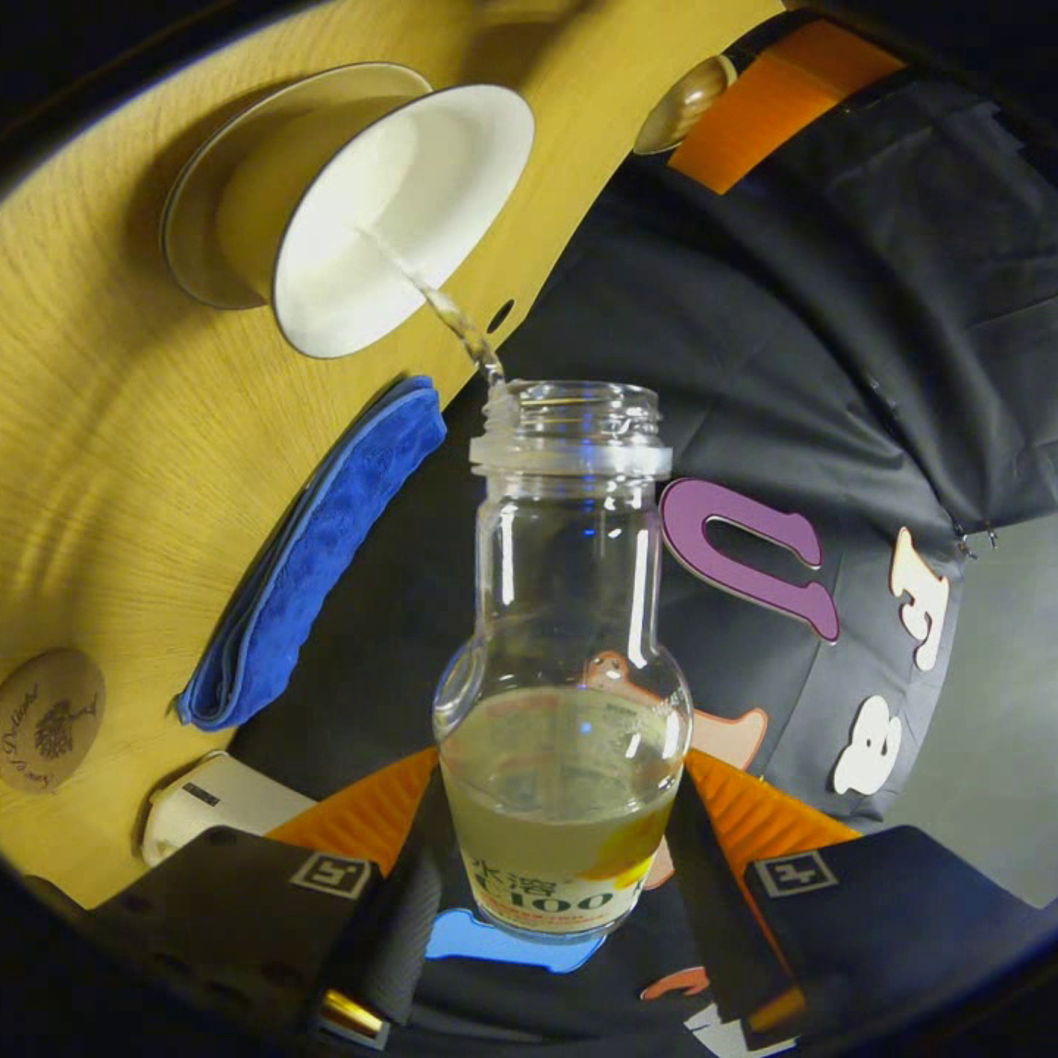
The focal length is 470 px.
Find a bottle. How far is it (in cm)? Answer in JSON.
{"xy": [562, 695], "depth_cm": 9.0}
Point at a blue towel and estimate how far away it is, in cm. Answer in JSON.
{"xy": [398, 431], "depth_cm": 36.1}
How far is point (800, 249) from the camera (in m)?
0.488
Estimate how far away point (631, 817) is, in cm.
8.8
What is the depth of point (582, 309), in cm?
61.1
